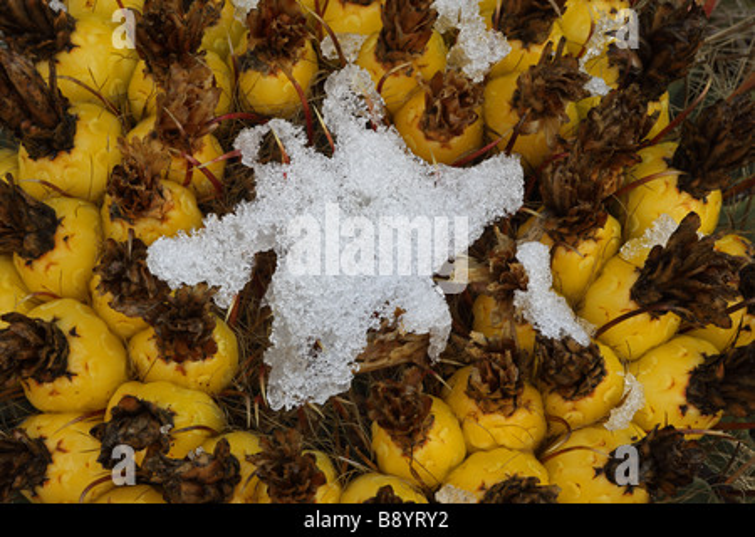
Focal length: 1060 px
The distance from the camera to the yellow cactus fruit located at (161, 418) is 246 mm.
